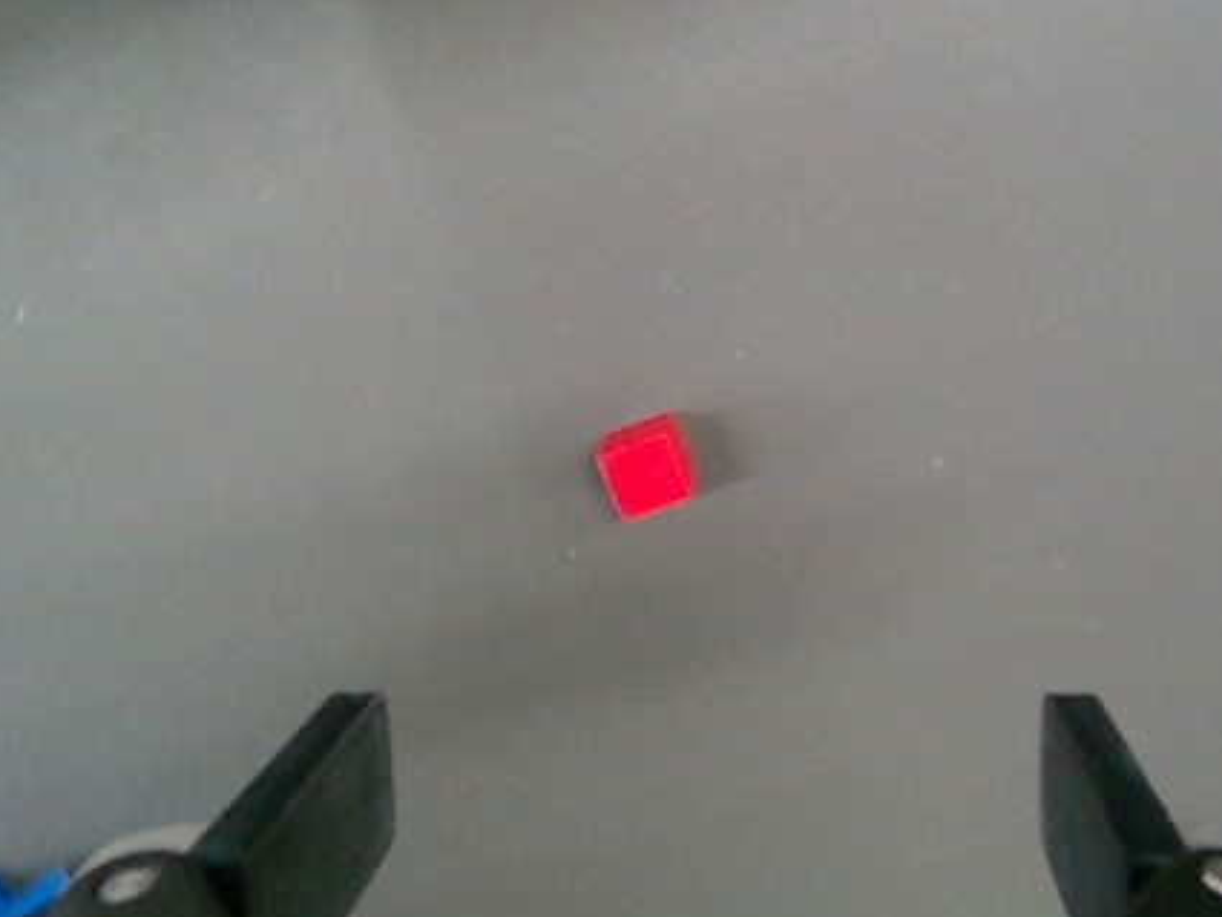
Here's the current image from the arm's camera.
The breadth of the red cube is about 4.2 centimeters.
